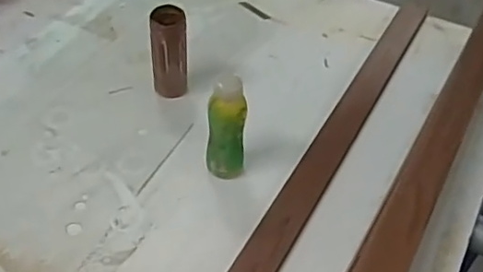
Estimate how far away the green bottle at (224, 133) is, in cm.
84.1
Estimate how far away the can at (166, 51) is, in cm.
97.9
